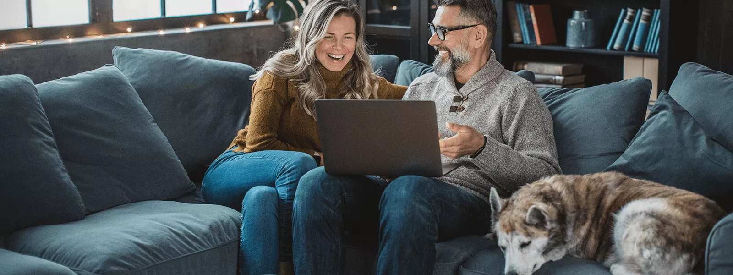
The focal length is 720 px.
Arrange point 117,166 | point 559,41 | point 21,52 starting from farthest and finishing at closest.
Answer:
1. point 559,41
2. point 21,52
3. point 117,166

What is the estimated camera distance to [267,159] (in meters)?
2.41

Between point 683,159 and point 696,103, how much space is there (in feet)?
0.90

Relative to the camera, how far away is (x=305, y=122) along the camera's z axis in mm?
2600

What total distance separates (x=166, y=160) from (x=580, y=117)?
4.74 ft

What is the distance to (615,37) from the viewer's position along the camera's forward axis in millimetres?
3721

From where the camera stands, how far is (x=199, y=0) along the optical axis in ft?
14.1

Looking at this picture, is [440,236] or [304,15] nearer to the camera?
[440,236]

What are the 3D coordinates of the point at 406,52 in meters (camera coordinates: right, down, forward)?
(0.25, -0.53, 4.50)

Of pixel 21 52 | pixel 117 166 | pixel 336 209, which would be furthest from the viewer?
pixel 21 52

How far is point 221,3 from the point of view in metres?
4.45

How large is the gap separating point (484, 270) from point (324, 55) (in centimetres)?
105

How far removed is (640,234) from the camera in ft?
5.73

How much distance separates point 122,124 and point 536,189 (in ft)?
4.71

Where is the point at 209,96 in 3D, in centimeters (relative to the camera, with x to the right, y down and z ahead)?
(-62, -16, 285)

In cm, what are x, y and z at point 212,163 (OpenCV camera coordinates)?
(-57, 10, 269)

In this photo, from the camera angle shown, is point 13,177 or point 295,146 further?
point 295,146

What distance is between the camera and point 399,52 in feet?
14.9

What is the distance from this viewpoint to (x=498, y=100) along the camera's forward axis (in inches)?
88.9

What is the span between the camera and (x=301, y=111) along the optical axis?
259 cm

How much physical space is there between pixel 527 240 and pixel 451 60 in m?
0.74

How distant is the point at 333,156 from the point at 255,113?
1.98 feet

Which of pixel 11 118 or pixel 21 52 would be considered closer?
pixel 11 118
